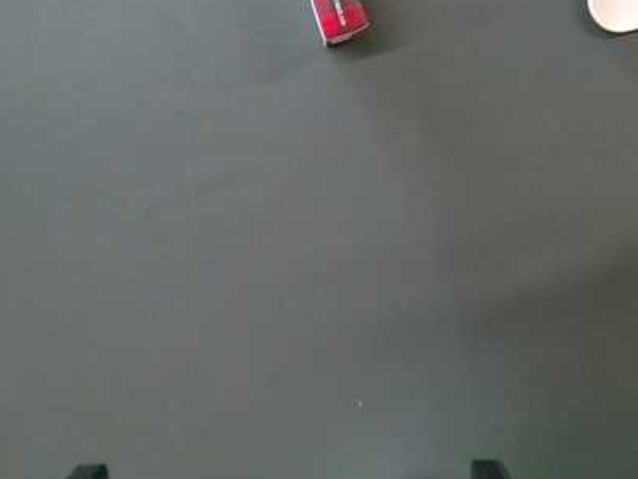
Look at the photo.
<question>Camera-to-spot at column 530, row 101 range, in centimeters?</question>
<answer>65.4</answer>
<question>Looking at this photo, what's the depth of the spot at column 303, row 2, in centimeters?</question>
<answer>63.5</answer>
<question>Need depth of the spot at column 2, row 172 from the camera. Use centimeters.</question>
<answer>68.3</answer>
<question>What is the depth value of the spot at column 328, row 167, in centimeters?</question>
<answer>67.5</answer>
